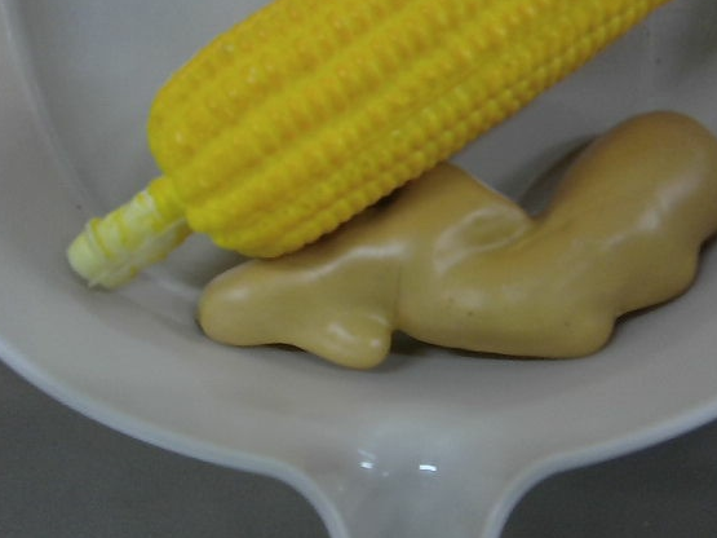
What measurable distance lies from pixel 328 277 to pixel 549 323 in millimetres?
52

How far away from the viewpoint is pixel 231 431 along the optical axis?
12.3 cm

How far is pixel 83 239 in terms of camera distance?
14.1 centimetres

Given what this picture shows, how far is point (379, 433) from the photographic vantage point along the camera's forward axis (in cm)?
13.2

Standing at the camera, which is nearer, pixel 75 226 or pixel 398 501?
pixel 398 501

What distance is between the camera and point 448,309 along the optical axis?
141 millimetres

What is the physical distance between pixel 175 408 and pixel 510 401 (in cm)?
7.3

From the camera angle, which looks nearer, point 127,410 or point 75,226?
point 127,410

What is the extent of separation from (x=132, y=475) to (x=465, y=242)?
126 millimetres

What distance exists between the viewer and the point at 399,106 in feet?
0.416

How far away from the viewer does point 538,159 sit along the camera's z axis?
167 millimetres

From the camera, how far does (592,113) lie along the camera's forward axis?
16.5 cm

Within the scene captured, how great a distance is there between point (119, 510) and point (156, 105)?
0.127 m

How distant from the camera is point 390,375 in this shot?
5.84 inches

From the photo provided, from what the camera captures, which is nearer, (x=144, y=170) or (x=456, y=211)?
(x=456, y=211)

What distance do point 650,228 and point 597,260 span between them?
0.014 metres

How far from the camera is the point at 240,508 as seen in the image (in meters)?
0.186

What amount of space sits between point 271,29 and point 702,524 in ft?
0.626

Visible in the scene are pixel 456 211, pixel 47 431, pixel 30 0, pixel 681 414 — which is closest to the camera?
pixel 681 414

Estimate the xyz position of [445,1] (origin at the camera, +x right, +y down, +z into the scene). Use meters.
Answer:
(0.017, -0.054, 0.122)

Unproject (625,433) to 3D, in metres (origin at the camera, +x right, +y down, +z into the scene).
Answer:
(0.052, 0.032, 0.116)

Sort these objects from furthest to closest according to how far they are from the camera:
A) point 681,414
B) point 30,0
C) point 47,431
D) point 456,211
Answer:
point 47,431 → point 30,0 → point 456,211 → point 681,414

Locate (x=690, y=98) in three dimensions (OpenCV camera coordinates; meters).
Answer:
(0.090, -0.046, 0.162)
